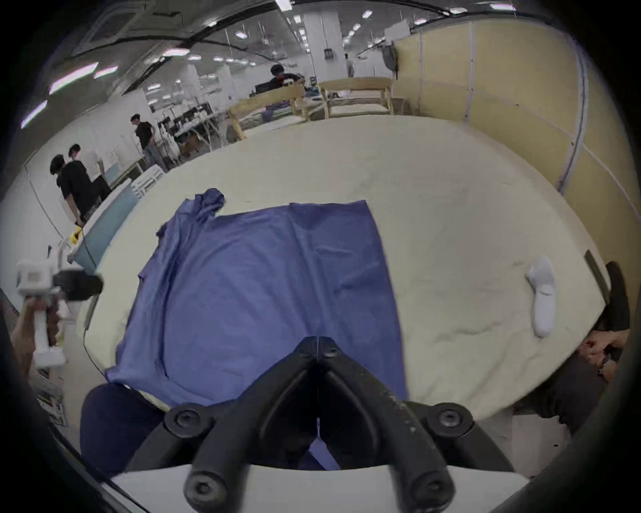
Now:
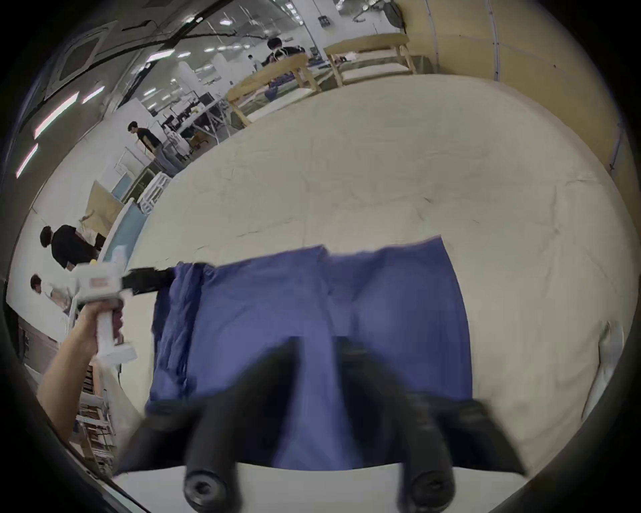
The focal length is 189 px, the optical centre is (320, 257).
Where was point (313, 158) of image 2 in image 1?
[294, 163]
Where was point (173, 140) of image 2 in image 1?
[166, 142]
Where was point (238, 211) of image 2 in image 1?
[235, 190]
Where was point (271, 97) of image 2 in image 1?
[267, 119]
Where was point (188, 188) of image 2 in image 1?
[186, 178]
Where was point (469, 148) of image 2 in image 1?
[401, 161]
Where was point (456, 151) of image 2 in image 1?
[391, 163]
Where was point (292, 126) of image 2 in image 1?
[282, 143]
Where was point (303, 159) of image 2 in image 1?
[287, 164]
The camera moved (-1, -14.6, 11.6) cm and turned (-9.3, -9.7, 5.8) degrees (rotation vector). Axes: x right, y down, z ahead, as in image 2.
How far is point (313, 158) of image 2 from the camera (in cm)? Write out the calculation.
Same point in image 1: (294, 163)
Lens distortion: too large to triangulate
Estimated depth: about 34.7 cm
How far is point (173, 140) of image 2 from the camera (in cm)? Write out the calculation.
Same point in image 1: (166, 142)
Lens distortion: too large to triangulate
Estimated depth: about 326.9 cm
